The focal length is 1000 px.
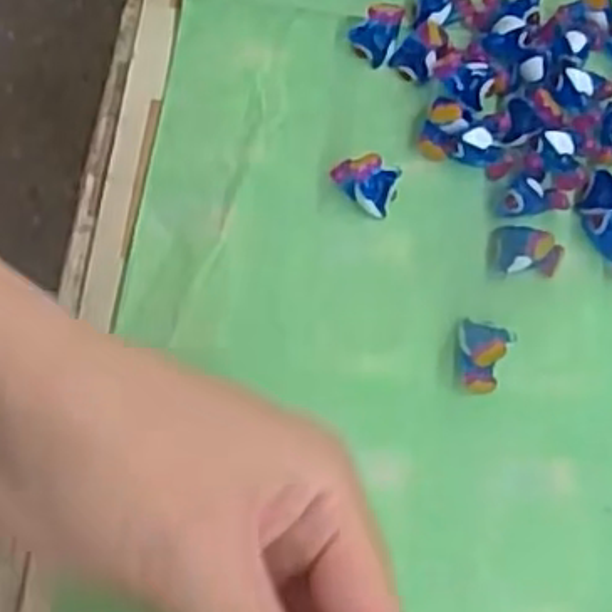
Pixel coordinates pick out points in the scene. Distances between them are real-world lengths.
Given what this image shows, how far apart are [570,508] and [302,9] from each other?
0.627 ft

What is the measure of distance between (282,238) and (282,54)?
0.069m

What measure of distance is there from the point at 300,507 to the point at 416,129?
0.162 meters

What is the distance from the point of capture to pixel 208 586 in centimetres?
20.4

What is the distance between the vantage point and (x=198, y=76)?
13.73 inches

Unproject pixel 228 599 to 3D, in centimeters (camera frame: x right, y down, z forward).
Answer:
(-1.5, 5.6, 20.5)

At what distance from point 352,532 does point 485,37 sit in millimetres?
190

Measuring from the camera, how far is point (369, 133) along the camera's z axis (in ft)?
1.128

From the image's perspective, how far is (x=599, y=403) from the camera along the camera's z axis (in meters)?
0.319

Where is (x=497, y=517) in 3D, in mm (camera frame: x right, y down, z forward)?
(58, 63, 311)

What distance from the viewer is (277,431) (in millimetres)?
225

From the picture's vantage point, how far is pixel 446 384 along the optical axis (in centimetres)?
32.0

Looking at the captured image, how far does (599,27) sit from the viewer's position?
344 millimetres

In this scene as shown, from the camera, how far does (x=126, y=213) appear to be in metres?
0.338

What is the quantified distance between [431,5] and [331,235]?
3.57 inches

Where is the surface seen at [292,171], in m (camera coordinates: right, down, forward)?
(-0.004, -0.046, 0.339)

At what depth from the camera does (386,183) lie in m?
0.329
